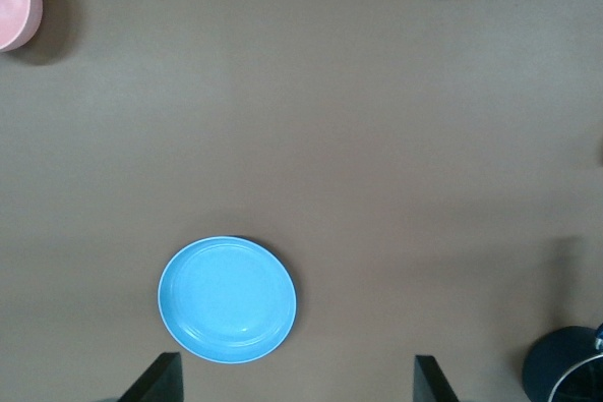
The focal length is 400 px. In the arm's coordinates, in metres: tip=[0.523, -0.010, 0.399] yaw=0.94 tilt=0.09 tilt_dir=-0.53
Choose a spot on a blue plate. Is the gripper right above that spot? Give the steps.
Blue plate: pixel (227, 293)
Going straight down, the gripper lands at: (314, 204)
Error right in the image ≈ -0.131 m
Error up in the image ≈ -0.131 m
Image right, in the arm's axes = (cos(yaw), sin(yaw)) = (cos(0.94), sin(0.94)) = (0.590, 0.808)
Image up, in the arm's axes = (-sin(yaw), cos(yaw)) = (-0.808, 0.590)
Move = error right × image right + error up × image up = -0.131 × (0.590, 0.808) + (-0.131) × (-0.808, 0.590) = (0.029, -0.183) m
Target = tip + move = (0.523, -0.010) + (0.029, -0.183) = (0.552, -0.193) m
Length of the move = √(0.029² + (-0.183)²) = 0.185 m
Lined up (within 0.02 m)? 0.185 ≥ 0.02, so no
